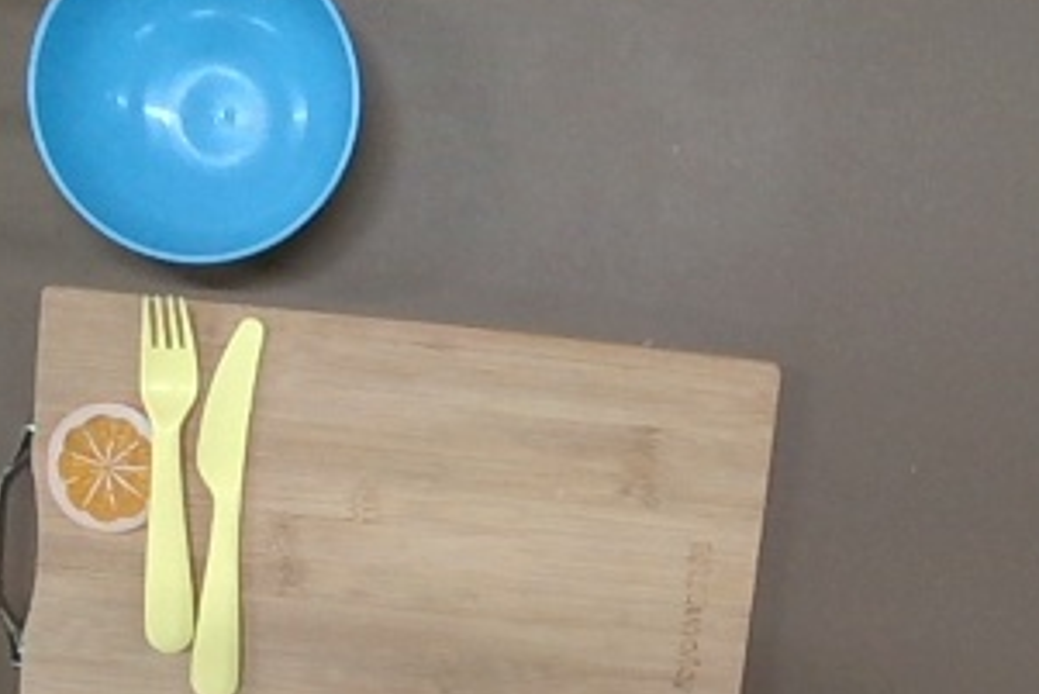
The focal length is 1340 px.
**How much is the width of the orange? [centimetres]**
around 4.7 cm

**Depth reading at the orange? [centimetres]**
around 59.5 cm

